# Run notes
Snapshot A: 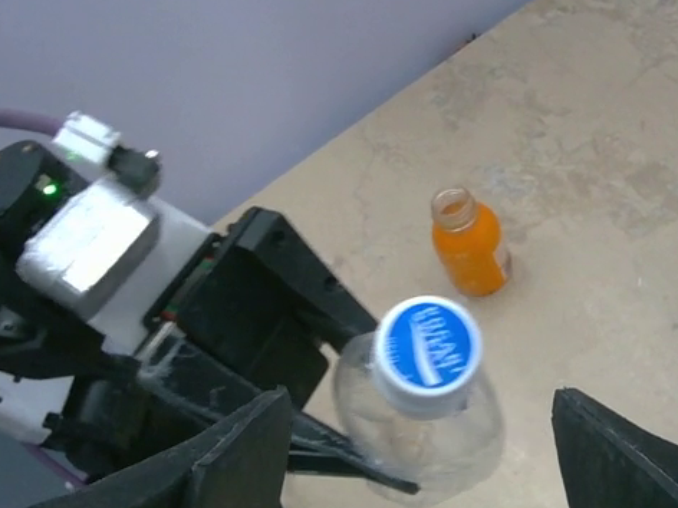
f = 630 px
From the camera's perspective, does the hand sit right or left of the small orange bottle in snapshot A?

Left.

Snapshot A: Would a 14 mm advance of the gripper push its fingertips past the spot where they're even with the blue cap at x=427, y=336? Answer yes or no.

No.

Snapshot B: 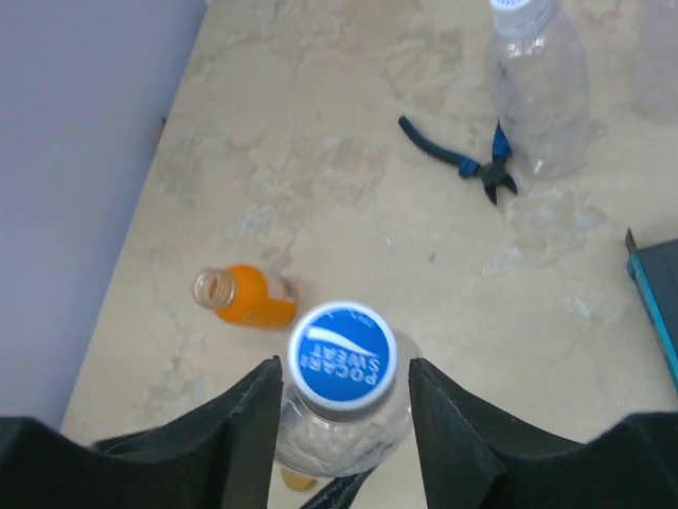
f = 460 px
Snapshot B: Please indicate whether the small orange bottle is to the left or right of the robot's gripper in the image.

Left.

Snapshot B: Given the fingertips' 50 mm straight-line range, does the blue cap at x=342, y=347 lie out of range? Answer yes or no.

No.

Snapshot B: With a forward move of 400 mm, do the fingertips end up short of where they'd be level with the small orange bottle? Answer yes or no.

No.

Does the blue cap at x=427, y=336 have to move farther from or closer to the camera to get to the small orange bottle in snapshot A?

Farther.

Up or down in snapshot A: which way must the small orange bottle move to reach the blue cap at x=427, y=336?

Down.

